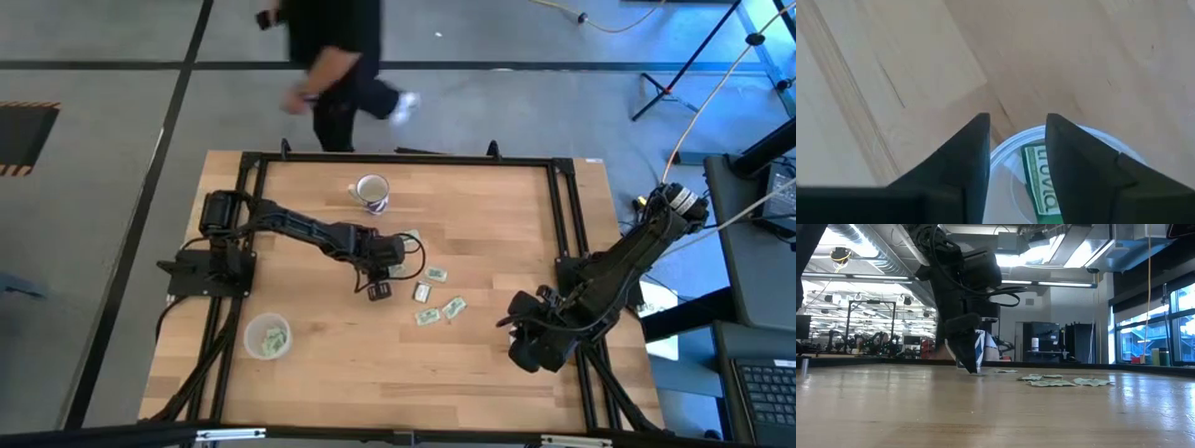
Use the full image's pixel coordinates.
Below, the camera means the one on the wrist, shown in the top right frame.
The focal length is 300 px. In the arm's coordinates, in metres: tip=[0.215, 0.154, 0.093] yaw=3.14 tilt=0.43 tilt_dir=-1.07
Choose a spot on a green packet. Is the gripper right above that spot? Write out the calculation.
Green packet: pixel (1042, 186)
Spot straight below the gripper: (1034, 108)
Offset right in the image ≈ 0.006 m
Offset up in the image ≈ -0.046 m
Image right, in the arm's axes = (cos(yaw), sin(yaw)) = (cos(3.14), sin(3.14)) = (-1.000, 0.002)
Image up, in the arm's axes = (-sin(yaw), cos(yaw)) = (-0.002, -1.000)
Move = offset right · image right + offset up · image up = 0.006 · (-1.000, 0.002) + (-0.046) · (-0.002, -1.000) = (-0.006, 0.046) m
Goal = tip + move = (0.215, 0.154) + (-0.006, 0.046) = (0.209, 0.200) m
Distance to move = √((-0.006)² + 0.046²) = 0.046 m
Lined up (within 0.02 m)? 0.046 ≥ 0.02, so no
